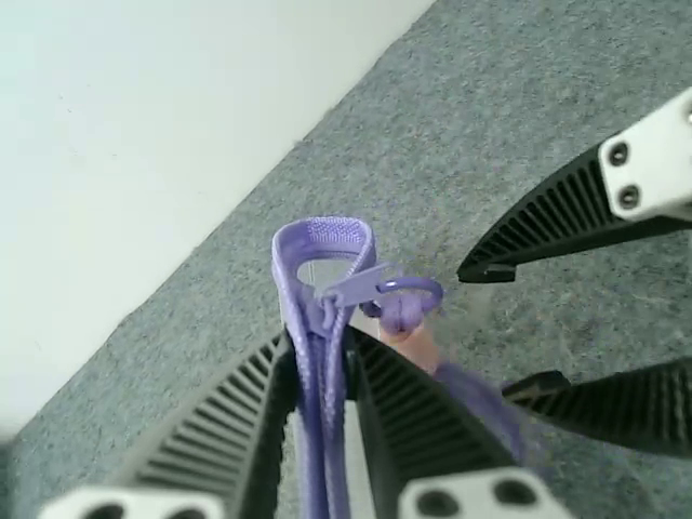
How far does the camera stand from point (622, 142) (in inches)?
4.66

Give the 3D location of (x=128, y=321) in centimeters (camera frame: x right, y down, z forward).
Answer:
(-23.1, 6.5, 52.5)

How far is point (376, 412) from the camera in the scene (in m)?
0.098

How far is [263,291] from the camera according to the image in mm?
448

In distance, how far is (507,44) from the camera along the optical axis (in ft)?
1.518

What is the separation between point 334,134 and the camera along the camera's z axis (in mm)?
525

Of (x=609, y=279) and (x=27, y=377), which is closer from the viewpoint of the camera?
(x=609, y=279)

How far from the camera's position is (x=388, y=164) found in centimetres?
45.5

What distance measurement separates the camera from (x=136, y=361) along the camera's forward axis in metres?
0.483

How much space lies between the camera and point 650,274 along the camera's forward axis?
0.956ft

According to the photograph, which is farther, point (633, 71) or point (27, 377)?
point (27, 377)

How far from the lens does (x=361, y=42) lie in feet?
1.780

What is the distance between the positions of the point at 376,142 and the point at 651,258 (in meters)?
0.268

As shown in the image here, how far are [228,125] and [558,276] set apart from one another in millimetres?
347

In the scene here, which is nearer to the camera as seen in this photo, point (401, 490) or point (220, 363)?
point (401, 490)

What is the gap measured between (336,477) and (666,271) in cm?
25.9

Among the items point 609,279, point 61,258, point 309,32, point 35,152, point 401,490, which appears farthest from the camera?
point 309,32

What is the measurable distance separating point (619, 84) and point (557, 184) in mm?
305

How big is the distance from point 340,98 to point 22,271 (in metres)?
0.367

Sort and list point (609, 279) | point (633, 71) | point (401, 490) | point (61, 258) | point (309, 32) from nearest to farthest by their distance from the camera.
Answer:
point (401, 490) → point (609, 279) → point (633, 71) → point (61, 258) → point (309, 32)

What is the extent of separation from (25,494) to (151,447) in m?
0.497

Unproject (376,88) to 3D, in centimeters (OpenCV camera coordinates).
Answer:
(3.6, -18.8, 53.1)

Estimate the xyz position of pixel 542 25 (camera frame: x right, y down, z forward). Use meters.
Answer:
(0.184, -0.218, 0.454)
